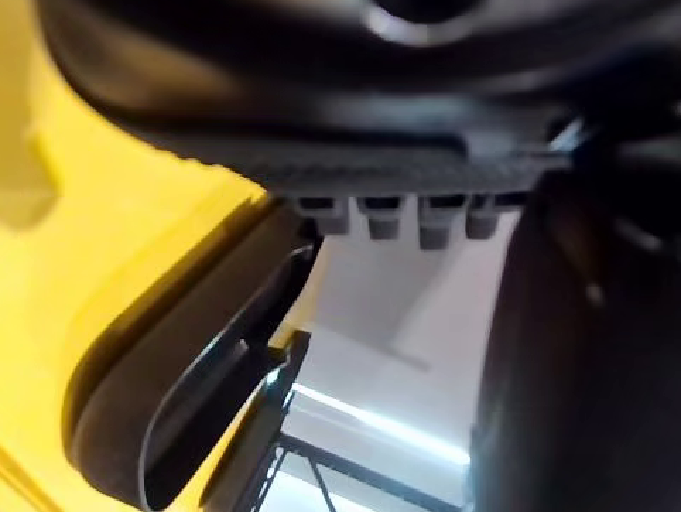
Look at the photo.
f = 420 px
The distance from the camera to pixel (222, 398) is 34 centimeters.
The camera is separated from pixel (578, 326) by 4 centimeters.
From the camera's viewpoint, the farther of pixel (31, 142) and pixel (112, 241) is pixel (112, 241).
